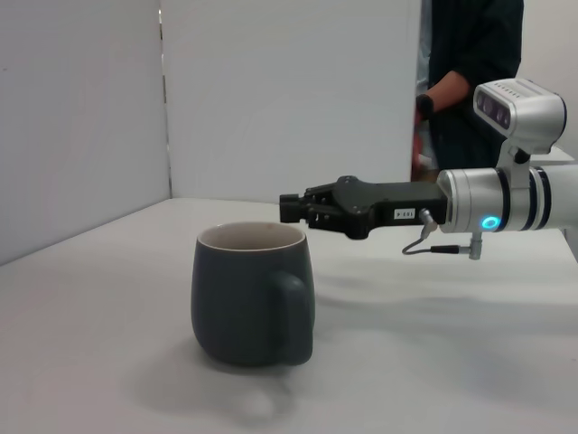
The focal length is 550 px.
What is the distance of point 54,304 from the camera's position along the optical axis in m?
0.500

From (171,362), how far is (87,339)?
8.1 centimetres

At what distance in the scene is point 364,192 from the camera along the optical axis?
442 millimetres

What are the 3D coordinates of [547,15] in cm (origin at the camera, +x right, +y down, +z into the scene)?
(73.4, -56.4, 153.8)

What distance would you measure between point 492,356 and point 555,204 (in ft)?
0.395

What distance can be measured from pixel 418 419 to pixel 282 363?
10.1 centimetres

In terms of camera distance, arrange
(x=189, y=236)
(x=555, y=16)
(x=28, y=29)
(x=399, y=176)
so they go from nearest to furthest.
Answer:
(x=28, y=29)
(x=189, y=236)
(x=399, y=176)
(x=555, y=16)

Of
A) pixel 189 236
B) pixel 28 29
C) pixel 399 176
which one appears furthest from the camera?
pixel 399 176

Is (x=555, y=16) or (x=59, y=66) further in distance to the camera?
(x=555, y=16)

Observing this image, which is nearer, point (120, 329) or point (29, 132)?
point (120, 329)

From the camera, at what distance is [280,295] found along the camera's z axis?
0.358 m

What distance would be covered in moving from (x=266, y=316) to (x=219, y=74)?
570mm

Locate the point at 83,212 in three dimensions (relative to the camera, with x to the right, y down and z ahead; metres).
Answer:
(-0.261, -0.010, 0.726)

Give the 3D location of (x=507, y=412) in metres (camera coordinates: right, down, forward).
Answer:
(0.134, 0.116, 0.332)

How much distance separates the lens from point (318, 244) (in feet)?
2.189

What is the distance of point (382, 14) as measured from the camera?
75.4 centimetres

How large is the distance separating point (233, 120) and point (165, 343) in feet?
1.657

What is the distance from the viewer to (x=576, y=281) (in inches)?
21.29

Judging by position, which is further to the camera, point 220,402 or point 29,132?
point 29,132

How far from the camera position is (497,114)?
15.59 inches

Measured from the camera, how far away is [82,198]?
28.41 inches

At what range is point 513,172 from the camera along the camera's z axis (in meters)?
0.402

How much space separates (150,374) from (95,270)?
9.37 inches
